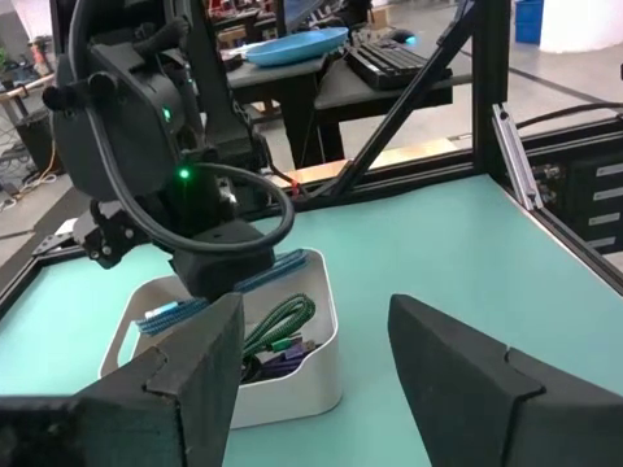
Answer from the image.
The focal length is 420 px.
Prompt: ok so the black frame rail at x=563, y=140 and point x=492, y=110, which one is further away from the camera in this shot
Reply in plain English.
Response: The black frame rail at x=563, y=140 is further away.

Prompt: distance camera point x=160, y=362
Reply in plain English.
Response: I'd say 66mm.

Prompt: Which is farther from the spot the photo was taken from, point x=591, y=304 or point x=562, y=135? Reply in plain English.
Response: Point x=562, y=135 is the more distant one.

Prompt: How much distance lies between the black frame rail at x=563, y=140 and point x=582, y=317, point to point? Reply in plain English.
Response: About 376mm.

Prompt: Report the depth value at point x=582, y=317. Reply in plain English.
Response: About 426mm.

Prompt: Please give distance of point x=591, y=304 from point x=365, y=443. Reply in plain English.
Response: Close to 270mm.

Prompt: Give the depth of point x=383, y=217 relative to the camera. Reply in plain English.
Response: That's 650mm.

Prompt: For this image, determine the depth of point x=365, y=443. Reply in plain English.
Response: Close to 349mm.

